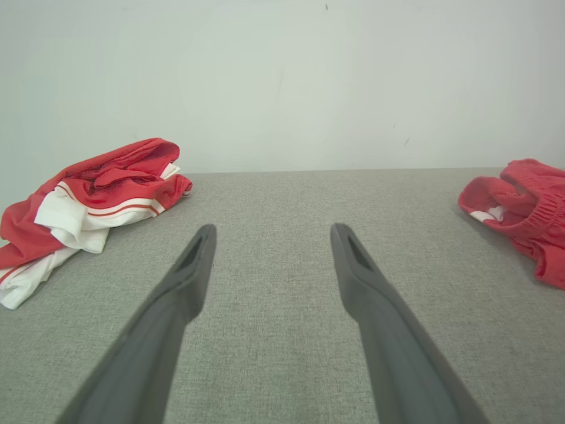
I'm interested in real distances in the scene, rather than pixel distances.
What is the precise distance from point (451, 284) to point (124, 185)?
35.4 cm

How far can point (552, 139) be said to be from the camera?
627 mm

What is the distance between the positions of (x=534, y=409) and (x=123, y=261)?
338 mm

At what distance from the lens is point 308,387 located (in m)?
0.17

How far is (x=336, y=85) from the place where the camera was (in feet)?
1.90

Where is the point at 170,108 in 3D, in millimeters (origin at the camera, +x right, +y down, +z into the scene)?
(-234, -216, 594)

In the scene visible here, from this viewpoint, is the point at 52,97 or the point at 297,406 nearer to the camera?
the point at 297,406

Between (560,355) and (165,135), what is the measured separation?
67.2cm

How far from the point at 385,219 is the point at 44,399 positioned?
0.33 m

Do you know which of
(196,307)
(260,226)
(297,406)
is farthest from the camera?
(260,226)

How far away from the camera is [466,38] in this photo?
545 millimetres

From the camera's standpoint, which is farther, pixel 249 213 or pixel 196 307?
pixel 249 213

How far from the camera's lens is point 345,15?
0.53 m

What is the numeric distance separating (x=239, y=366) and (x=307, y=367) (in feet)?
0.15

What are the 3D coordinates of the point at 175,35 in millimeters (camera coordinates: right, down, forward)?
(-202, -335, 536)

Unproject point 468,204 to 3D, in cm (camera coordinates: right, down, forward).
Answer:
(21.0, -0.8, 32.5)

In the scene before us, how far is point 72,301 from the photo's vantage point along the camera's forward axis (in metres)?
0.24

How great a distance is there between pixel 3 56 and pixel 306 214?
710 mm

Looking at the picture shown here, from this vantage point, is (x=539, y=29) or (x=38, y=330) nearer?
(x=38, y=330)

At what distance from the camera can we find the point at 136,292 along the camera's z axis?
0.24 meters

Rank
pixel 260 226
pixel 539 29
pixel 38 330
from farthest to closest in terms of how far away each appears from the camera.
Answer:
pixel 539 29, pixel 260 226, pixel 38 330

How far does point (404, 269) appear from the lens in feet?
0.83

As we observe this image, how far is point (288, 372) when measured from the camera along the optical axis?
0.597ft
